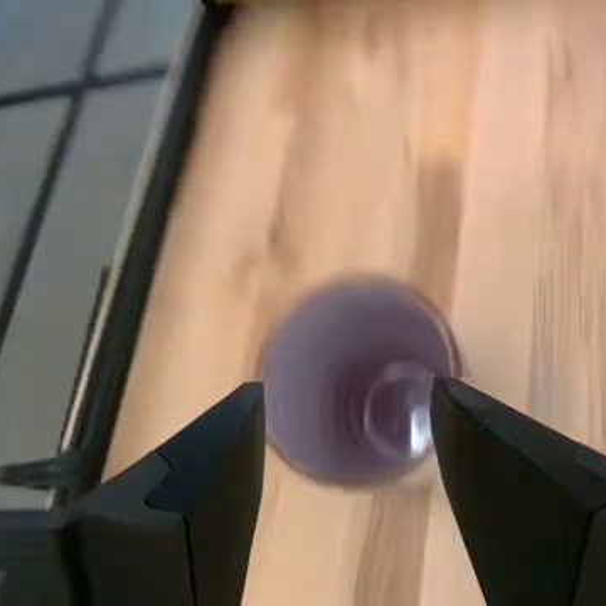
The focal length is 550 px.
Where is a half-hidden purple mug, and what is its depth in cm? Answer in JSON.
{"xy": [362, 350], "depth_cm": 24.0}
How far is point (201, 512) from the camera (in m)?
0.062
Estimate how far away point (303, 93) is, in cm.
41.9
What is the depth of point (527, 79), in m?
0.343
